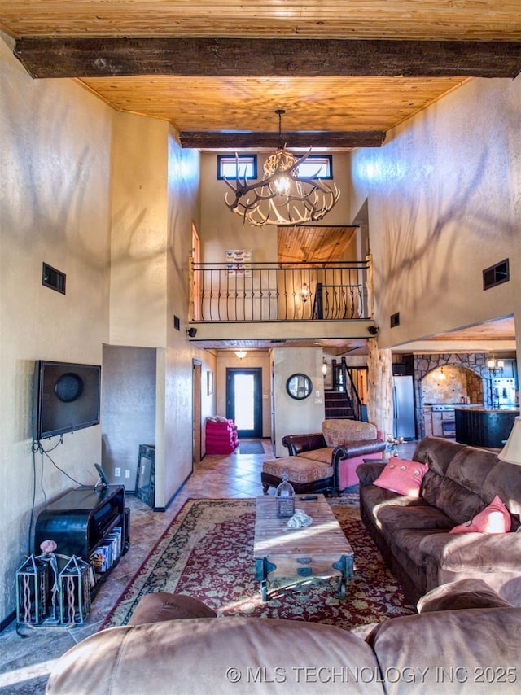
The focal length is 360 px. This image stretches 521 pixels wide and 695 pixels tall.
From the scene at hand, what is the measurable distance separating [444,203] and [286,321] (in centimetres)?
286

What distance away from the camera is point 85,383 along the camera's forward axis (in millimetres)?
3486

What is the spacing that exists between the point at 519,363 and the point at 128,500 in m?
4.88

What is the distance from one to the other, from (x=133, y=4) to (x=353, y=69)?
170 centimetres

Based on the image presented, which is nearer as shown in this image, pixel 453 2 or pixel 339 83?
pixel 453 2

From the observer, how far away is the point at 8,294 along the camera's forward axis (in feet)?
8.54

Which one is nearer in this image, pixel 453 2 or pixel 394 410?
pixel 453 2

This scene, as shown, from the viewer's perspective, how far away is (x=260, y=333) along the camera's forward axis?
598 centimetres

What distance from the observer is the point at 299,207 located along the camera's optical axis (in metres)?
8.75

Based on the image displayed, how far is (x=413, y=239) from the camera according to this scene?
4.75 meters

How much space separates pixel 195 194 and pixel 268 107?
10.2 ft

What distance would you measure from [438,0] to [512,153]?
1.19 meters

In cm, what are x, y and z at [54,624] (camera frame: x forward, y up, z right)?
(244, -188, -139)

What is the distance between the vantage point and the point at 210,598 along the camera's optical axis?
2699mm

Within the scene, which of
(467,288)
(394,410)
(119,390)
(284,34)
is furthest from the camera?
(394,410)

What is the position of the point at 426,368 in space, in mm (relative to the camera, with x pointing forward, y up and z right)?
(9477, -547, 4386)

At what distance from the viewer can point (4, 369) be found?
2.55 metres

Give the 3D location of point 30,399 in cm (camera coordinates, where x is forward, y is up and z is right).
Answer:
(279, -41, -178)

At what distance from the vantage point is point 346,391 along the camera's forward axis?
9383 millimetres

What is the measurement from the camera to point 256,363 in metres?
10.1

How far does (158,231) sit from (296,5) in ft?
9.73

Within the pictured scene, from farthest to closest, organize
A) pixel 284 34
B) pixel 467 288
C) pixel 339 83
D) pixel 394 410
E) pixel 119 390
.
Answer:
pixel 394 410
pixel 119 390
pixel 339 83
pixel 467 288
pixel 284 34

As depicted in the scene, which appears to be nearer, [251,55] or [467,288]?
[251,55]
